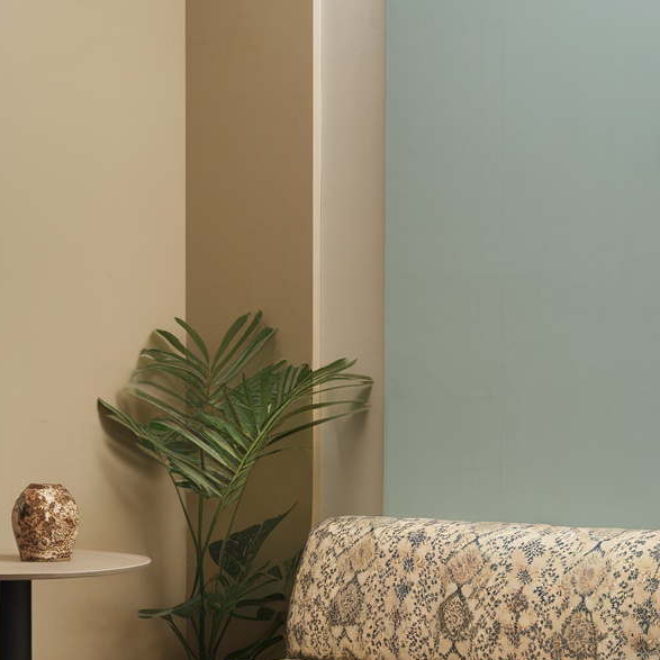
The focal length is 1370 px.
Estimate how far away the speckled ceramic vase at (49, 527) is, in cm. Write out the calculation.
Endpoints: (46, 483), (46, 562)
True size ≈ 19.4 cm
Size in pixels = 562 - 483 = 79 px
Distance from the camera = focal length × true size / size in pixels = 1370 × 19.4 / 79 = 336.4 cm
